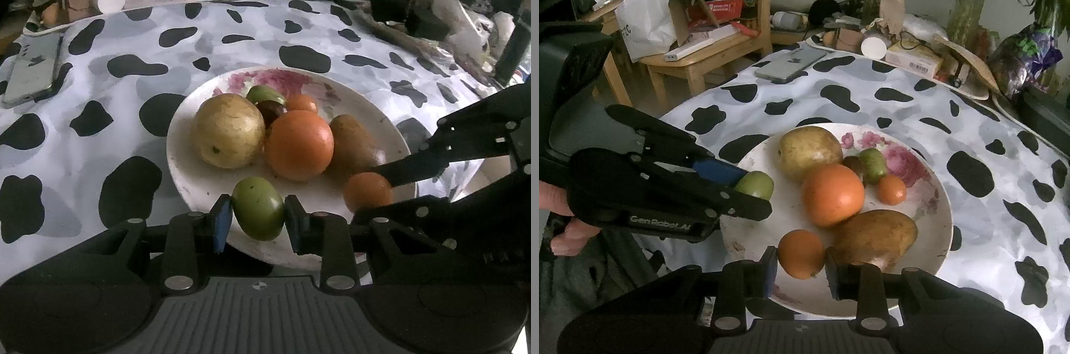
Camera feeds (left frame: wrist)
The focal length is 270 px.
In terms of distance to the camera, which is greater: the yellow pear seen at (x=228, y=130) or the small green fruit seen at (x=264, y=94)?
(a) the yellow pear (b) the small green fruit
b
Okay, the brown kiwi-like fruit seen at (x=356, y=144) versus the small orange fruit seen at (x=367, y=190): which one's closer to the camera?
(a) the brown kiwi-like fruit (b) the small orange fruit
b
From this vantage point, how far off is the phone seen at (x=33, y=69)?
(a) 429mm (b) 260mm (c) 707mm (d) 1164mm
b
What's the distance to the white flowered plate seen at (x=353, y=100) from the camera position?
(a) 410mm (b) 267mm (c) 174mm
b
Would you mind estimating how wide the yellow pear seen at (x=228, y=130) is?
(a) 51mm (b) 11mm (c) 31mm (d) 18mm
a
